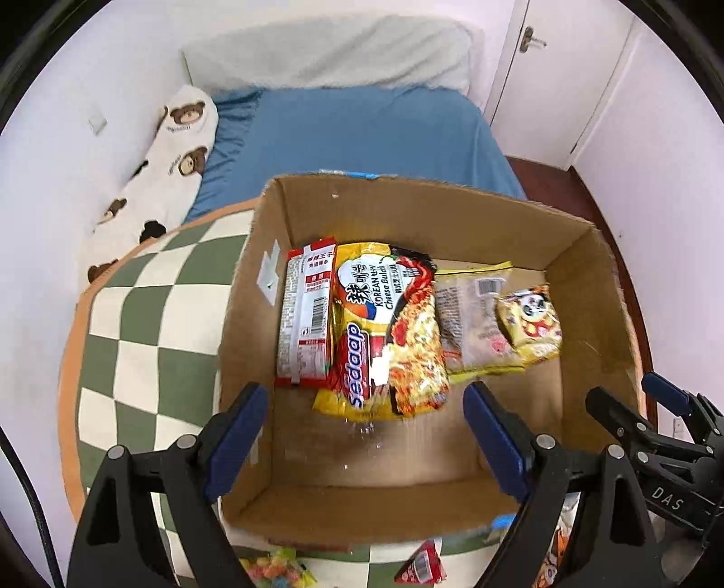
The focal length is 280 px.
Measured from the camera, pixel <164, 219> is 0.727m away.
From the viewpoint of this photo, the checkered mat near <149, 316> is 0.260m away.
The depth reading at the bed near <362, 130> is 0.938m.
